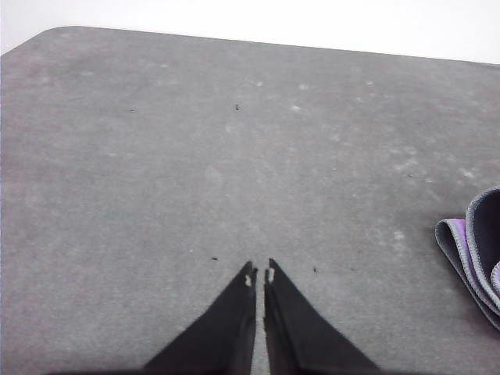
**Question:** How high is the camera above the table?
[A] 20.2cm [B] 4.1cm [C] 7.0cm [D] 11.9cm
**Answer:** A

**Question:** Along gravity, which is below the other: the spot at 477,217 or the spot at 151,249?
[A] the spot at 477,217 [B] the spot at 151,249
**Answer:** B

